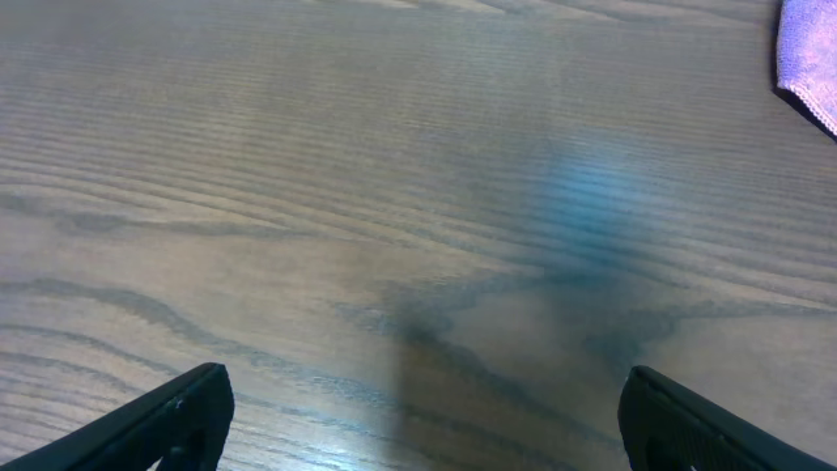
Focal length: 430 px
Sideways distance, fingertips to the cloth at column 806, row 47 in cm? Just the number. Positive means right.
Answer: 22.6
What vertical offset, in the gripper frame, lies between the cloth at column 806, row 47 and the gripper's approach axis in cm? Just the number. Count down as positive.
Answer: -6.3
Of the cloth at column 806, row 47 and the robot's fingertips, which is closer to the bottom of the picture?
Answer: the robot's fingertips
